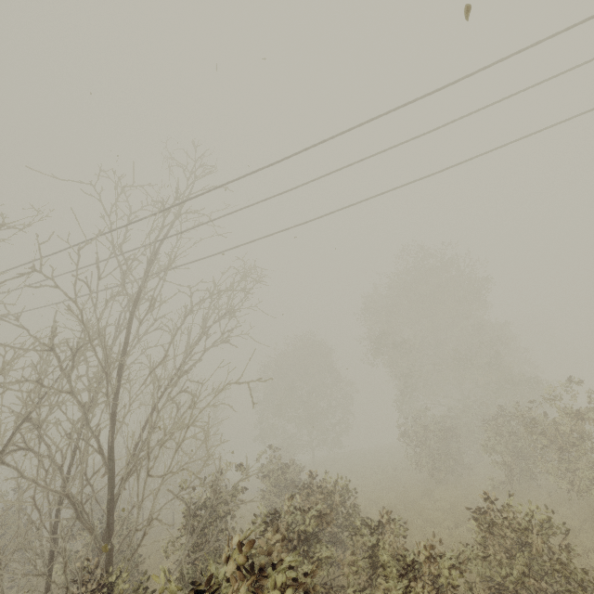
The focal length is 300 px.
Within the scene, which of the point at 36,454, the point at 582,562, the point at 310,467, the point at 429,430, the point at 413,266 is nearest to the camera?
the point at 36,454

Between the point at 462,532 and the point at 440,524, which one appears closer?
the point at 462,532

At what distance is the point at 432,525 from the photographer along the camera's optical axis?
11391mm

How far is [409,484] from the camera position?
17.2 m

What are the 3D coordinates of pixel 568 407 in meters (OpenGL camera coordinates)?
(9.02, -3.68, -9.87)

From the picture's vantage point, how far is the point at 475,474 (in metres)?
17.6

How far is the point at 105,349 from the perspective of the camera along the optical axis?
7.47 m

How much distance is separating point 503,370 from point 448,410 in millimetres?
5073

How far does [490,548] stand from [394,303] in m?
23.0

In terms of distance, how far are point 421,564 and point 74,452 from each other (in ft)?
27.2

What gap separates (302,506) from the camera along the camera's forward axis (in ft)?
31.4

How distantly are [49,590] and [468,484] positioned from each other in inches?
698

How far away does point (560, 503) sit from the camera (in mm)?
11258

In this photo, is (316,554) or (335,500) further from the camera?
(335,500)

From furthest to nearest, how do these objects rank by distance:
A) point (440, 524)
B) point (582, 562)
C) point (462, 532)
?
point (440, 524) → point (462, 532) → point (582, 562)

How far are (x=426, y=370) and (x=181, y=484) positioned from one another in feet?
68.2

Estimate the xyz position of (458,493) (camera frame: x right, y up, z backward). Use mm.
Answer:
(7764, -9465, -14320)

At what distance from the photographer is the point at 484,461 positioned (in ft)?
63.7

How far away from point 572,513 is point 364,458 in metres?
22.9

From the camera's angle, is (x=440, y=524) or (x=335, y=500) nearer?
(x=335, y=500)

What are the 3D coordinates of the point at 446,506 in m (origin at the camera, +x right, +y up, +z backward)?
(6.45, -9.01, -12.79)
